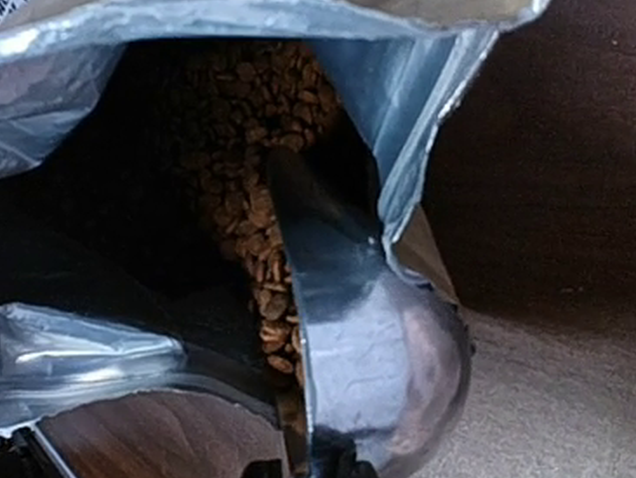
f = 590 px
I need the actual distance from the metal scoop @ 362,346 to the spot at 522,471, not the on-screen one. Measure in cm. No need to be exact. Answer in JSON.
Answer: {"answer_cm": 11}
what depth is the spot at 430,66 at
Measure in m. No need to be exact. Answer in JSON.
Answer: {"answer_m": 0.09}
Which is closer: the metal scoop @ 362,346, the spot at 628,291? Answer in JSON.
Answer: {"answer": "metal scoop @ 362,346"}
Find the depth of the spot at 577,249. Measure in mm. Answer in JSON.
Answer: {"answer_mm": 173}
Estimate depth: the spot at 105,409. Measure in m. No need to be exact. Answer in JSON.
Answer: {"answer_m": 0.35}
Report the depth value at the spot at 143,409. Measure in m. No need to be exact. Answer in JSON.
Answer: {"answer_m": 0.32}
